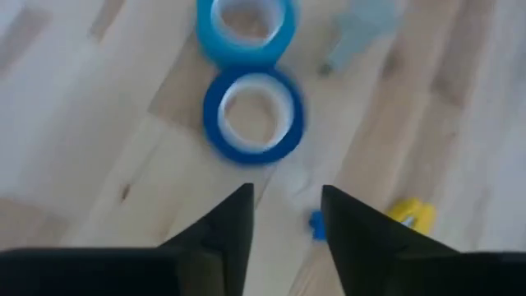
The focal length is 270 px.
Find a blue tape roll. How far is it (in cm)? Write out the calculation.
Pixel: (238, 153)
Opposite edges: (203, 115), (304, 115)
Apparent size = 304 − 203 = 101 px
Real size ≈ 6.1 cm
Distance = focal length × real size ÷ apparent size = 270 × 6.1 ÷ 101 = 16.3 cm
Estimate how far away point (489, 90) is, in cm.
22.9
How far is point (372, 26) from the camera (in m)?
0.167
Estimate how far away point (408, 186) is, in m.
0.203
